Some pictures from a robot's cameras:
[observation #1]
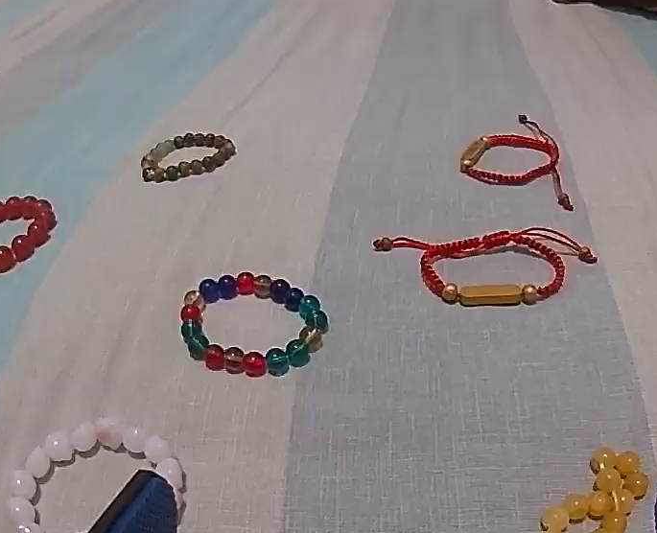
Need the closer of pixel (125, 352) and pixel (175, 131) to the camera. Pixel (125, 352).
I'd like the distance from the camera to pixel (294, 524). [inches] 7.7 in.
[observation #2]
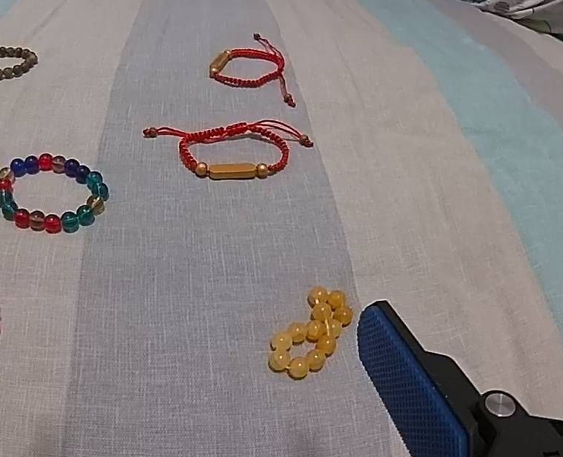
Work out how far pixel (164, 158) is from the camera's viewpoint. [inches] 10.8 in.
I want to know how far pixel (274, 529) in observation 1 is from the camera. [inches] 7.6 in.
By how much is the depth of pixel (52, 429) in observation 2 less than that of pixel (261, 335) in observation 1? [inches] 4.0 in.
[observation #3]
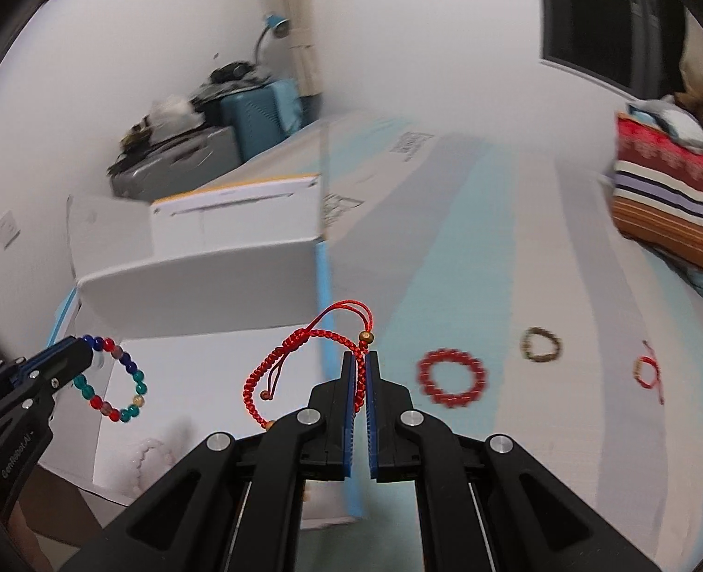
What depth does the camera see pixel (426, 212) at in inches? 22.1 in.
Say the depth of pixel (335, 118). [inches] 43.1 in.
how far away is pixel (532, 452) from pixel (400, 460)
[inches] 9.7 in.
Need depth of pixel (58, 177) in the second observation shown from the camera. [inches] 9.6 in.
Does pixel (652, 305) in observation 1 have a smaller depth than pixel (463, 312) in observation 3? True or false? True.
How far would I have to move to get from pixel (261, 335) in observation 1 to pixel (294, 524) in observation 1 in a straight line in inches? 3.6 in.
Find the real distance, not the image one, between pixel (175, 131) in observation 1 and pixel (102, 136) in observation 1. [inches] 2.5 in.
